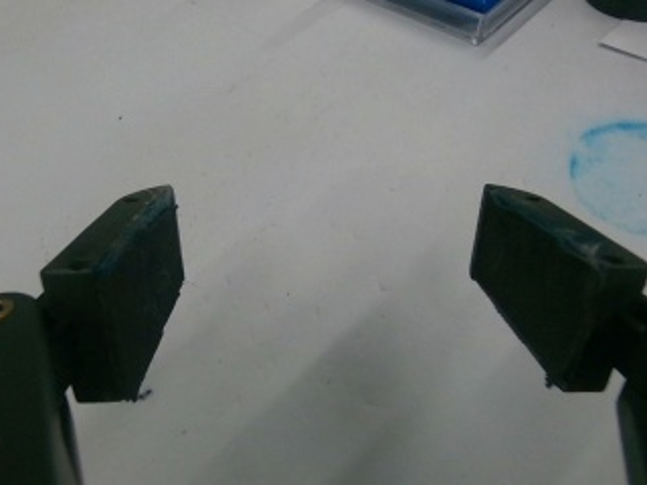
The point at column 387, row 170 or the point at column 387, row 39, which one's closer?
the point at column 387, row 170
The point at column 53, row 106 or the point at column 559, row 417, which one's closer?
the point at column 559, row 417
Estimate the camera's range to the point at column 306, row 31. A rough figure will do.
22 cm
